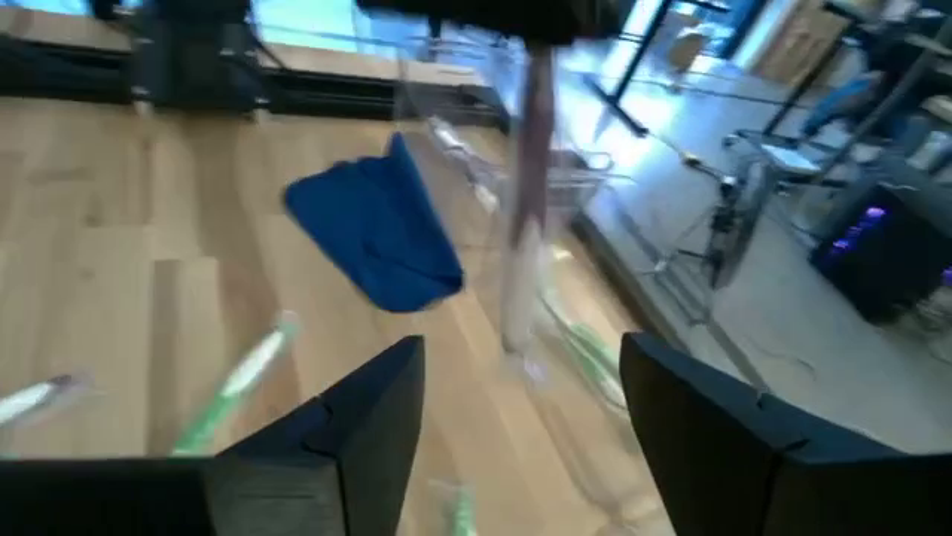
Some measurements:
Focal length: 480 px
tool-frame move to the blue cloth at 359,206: 13.5 cm to the left, 5.3 cm down and 36.4 cm forward
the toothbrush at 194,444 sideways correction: 17.9 cm to the left
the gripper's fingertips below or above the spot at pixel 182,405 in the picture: above
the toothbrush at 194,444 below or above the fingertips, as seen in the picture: below
